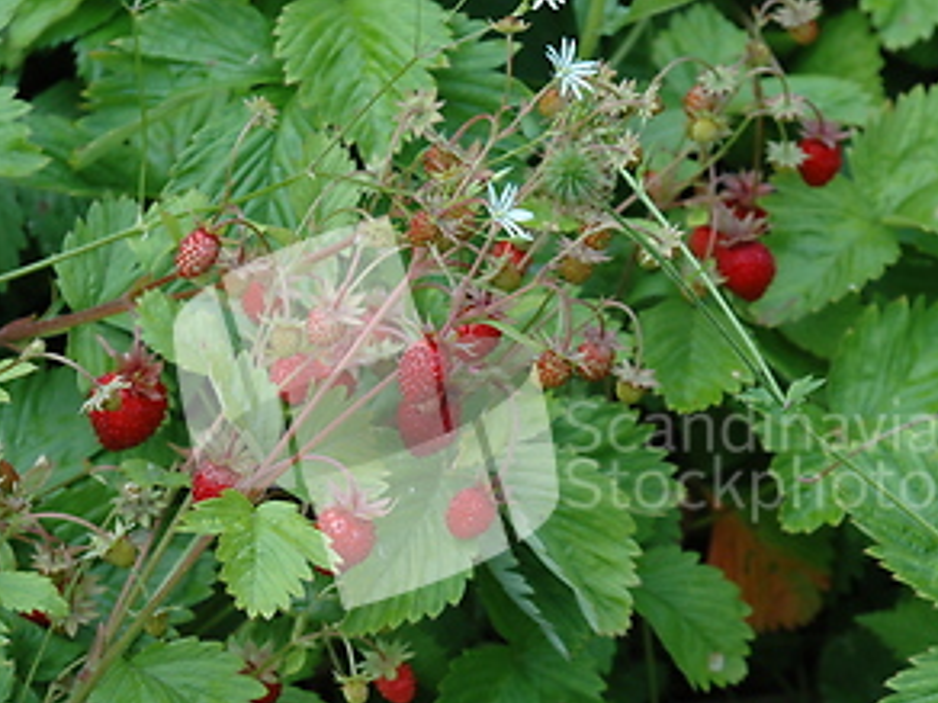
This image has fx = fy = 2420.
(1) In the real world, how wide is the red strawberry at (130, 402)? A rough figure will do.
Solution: 11 millimetres.
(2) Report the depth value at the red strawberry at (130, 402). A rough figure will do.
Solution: 358 millimetres.
